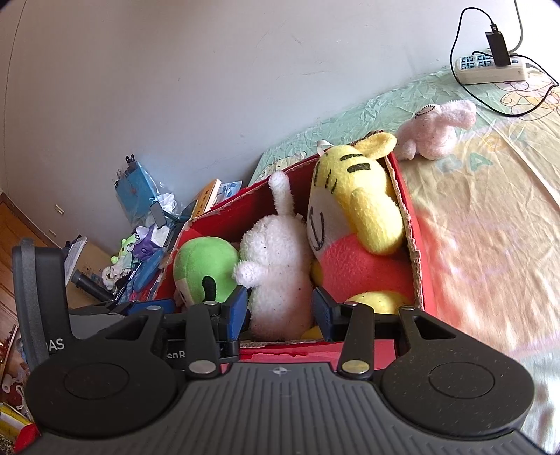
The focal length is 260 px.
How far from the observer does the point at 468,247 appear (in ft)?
0.732

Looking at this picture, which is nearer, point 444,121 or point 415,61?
point 444,121

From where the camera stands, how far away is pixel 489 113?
298 mm

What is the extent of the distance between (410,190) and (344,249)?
0.679 ft

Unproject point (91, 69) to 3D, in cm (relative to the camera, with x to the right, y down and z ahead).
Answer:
(-63.6, -52.8, 57.1)

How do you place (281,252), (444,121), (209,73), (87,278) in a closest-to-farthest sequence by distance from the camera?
(281,252) < (444,121) < (209,73) < (87,278)

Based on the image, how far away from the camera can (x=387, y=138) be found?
0.587 ft

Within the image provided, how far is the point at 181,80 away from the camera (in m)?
0.611

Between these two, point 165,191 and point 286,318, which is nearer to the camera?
point 286,318

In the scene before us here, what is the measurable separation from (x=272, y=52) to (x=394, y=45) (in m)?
0.293

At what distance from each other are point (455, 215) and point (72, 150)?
1.339 meters

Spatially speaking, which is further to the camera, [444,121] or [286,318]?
[444,121]

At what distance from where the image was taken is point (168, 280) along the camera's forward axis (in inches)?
12.13

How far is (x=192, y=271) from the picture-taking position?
227 mm

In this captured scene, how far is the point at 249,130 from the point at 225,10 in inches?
13.93

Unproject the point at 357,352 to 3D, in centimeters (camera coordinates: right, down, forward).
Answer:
(2.0, 3.4, 6.3)

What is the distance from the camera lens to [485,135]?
28.3 cm

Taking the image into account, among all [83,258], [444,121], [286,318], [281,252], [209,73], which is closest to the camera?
[286,318]

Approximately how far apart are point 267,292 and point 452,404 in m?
0.184

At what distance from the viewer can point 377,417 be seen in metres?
0.040

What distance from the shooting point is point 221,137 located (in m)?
0.745

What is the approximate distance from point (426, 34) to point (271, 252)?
23.94 inches

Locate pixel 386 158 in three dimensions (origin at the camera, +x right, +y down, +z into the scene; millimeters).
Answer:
(82, -55, 189)
